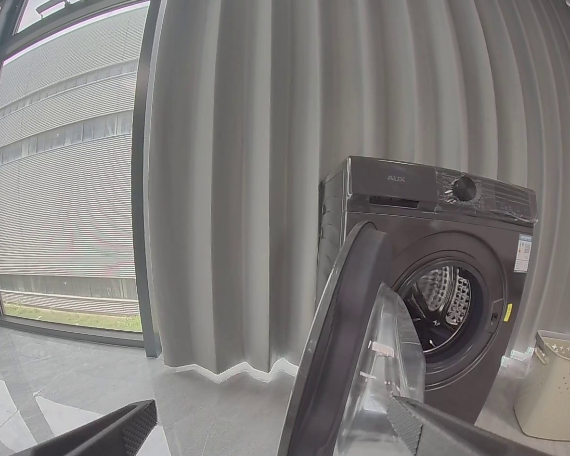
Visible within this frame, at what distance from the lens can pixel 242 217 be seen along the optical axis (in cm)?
96.2

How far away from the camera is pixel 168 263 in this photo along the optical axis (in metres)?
0.926

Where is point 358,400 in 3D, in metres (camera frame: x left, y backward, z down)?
(-0.084, -0.223, 0.181)

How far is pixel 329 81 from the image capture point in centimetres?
93.1

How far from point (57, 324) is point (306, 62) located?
6.474ft

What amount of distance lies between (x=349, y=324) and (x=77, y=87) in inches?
69.80

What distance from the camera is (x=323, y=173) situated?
935mm

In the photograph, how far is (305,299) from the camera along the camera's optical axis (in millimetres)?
970

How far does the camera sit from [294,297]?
39.13 inches

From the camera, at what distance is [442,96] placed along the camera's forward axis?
3.200ft

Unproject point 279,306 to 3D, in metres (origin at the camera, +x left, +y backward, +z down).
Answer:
(0.019, -0.994, 0.323)

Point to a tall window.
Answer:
(55, 176)

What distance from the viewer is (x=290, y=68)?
0.918m

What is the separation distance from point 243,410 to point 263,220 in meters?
0.713

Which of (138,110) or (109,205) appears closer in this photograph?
(138,110)

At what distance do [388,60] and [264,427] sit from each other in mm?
1511

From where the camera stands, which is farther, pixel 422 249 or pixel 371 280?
pixel 422 249
